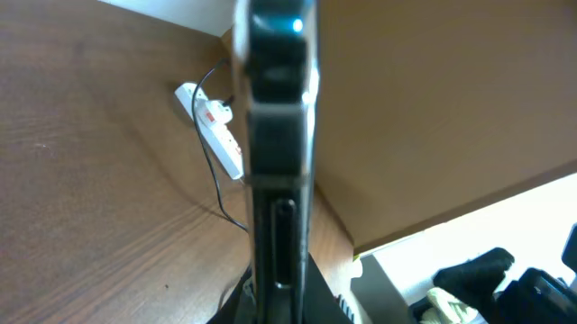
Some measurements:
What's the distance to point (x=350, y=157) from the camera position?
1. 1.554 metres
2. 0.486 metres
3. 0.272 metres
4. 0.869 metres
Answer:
4. 0.869 metres
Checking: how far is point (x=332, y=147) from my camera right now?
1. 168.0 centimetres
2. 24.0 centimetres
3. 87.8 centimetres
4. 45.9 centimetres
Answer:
3. 87.8 centimetres
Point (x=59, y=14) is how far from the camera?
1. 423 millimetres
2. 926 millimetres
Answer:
1. 423 millimetres
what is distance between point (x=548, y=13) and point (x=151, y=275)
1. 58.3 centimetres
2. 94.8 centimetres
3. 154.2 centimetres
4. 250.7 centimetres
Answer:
2. 94.8 centimetres
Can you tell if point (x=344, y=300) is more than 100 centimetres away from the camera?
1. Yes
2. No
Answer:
2. No
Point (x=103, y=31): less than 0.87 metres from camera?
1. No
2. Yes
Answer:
2. Yes
